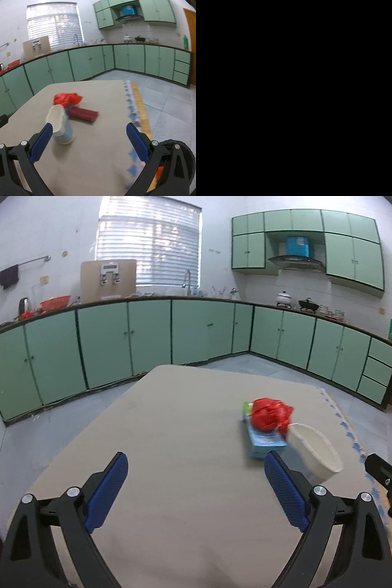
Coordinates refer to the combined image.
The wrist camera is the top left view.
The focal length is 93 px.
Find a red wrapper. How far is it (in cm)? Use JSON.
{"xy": [66, 98], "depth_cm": 25.9}
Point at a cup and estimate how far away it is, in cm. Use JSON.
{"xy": [60, 123], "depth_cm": 15.9}
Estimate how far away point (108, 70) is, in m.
2.422
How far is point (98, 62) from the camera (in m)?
2.097
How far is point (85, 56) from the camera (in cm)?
183.2
